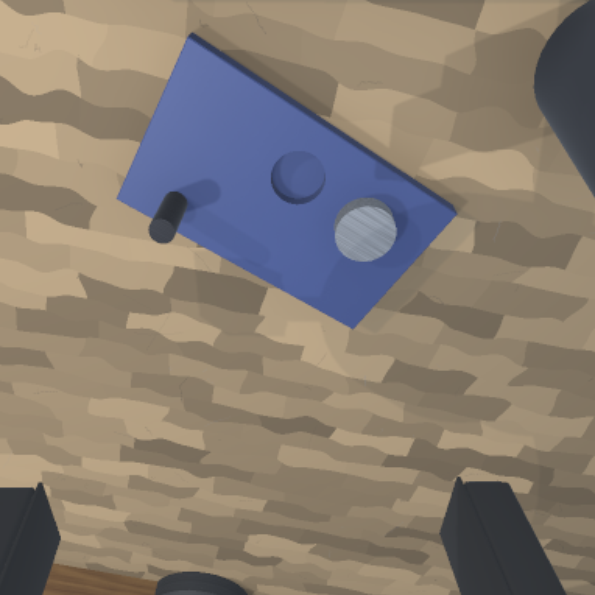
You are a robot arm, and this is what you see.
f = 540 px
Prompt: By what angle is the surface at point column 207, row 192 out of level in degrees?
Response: 0 deg

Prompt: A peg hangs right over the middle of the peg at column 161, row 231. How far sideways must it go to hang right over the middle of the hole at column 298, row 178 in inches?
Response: 2.3 inches

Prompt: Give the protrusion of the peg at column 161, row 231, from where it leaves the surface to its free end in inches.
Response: 1.2 inches

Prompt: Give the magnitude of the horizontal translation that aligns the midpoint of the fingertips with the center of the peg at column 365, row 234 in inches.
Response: 1.5 inches

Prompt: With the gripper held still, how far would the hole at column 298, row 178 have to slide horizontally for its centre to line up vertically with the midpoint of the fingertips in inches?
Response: 1.0 inches

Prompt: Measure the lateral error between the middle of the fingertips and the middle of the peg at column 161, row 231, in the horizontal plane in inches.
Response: 1.9 inches

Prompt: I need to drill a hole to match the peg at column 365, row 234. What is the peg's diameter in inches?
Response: 1.1 inches

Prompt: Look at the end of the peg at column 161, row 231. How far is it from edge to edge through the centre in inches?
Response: 0.4 inches

